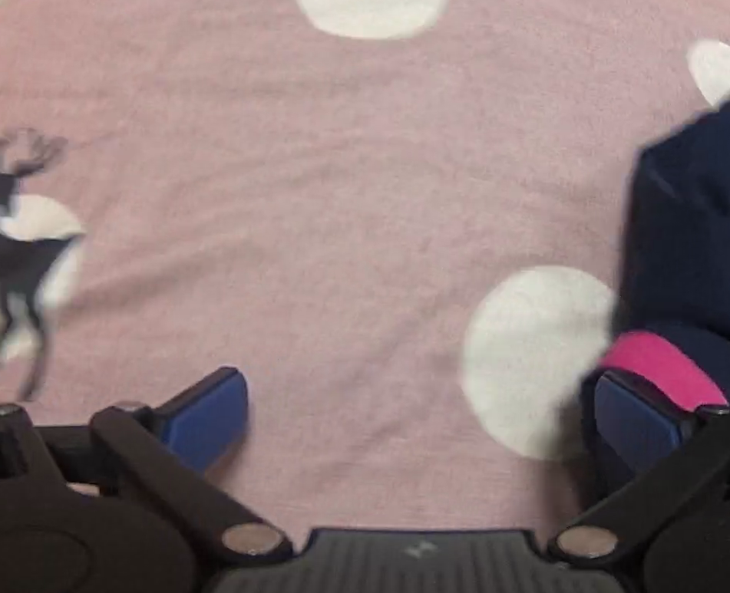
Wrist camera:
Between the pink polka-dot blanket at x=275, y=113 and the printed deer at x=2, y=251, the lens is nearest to the printed deer.
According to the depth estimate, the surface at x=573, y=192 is 0.214 meters from the camera.
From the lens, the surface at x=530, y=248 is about 0.204 meters away.
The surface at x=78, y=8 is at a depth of 0.214 meters.
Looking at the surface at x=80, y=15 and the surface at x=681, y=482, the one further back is the surface at x=80, y=15.
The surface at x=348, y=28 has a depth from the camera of 0.228 meters.
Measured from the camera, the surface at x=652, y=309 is 0.175 meters away.
